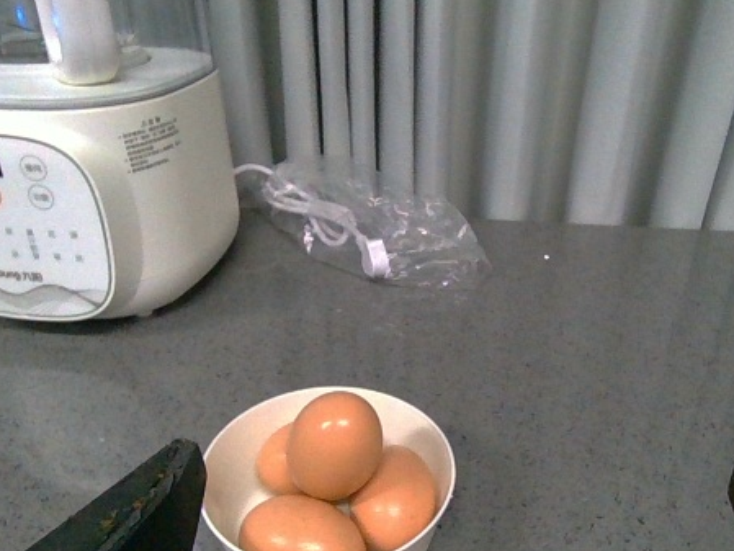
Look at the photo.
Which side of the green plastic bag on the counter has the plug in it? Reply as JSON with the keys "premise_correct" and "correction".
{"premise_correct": false, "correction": "The plastic bag around the plug and cord is clear, not green."}
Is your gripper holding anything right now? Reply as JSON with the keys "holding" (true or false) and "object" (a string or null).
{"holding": false, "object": null}
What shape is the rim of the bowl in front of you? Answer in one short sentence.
The bowl's rim is round.
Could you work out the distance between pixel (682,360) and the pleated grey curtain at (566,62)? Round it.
0.33 m
